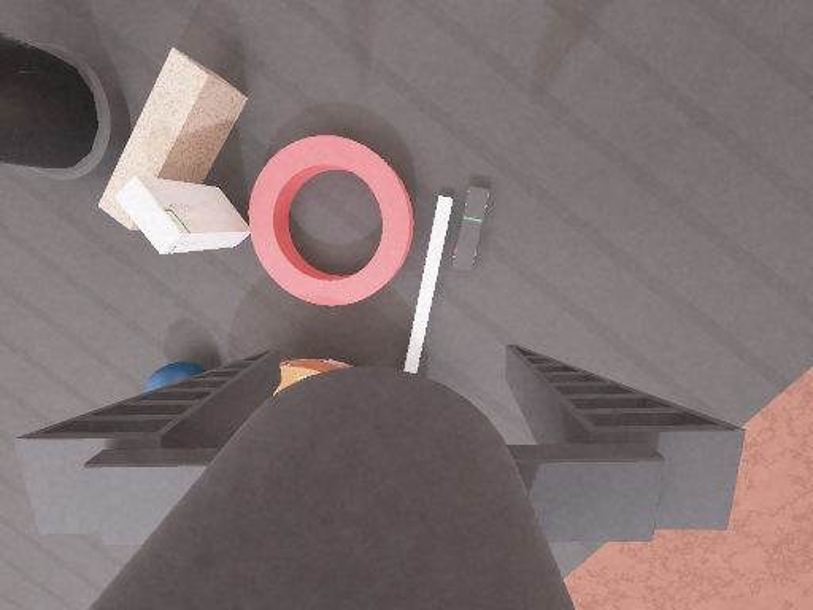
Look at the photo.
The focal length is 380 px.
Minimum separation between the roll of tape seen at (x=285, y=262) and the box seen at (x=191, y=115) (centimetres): 4.5
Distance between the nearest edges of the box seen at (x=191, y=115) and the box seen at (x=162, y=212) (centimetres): 0.7
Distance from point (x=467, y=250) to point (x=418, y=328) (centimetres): 6.6
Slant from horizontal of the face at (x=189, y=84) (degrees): 1
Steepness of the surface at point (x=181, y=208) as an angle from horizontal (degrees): 90
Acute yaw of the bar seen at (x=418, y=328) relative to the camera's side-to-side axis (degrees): 79
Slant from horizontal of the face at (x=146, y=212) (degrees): 0
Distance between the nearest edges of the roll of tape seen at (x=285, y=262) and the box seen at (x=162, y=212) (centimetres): 1.1
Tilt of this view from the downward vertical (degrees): 14
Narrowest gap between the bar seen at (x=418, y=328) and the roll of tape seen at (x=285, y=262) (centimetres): 1.3
